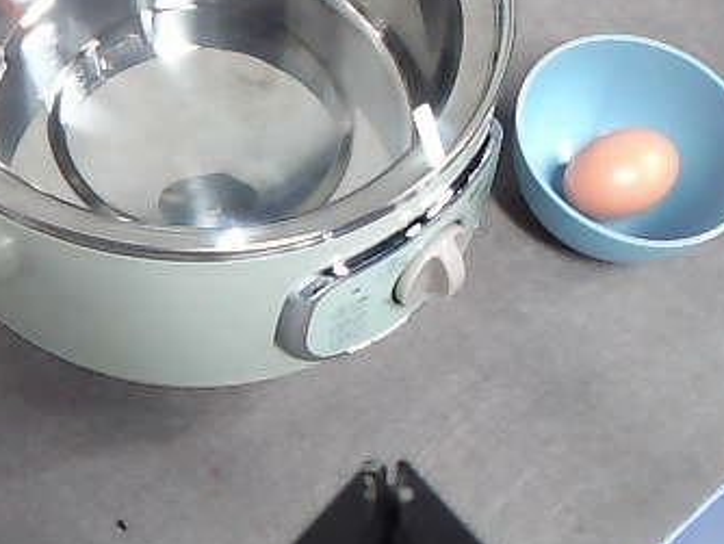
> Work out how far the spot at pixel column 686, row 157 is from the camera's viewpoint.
491 millimeters
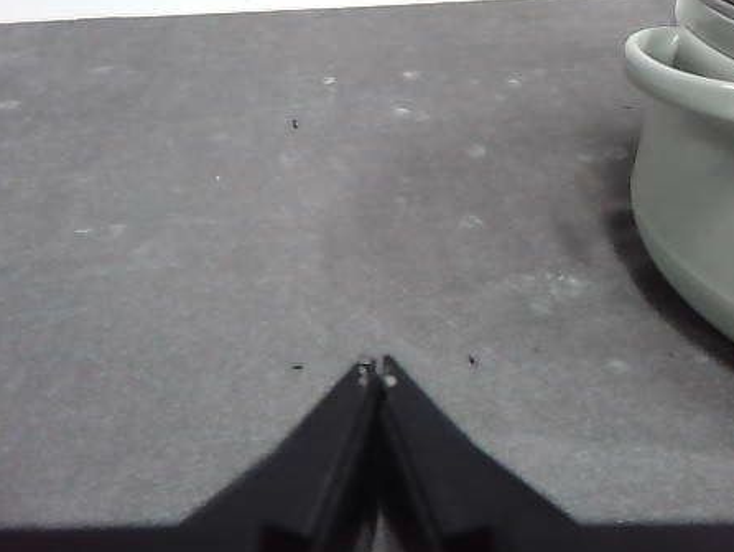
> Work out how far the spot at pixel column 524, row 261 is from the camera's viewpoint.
370 millimeters
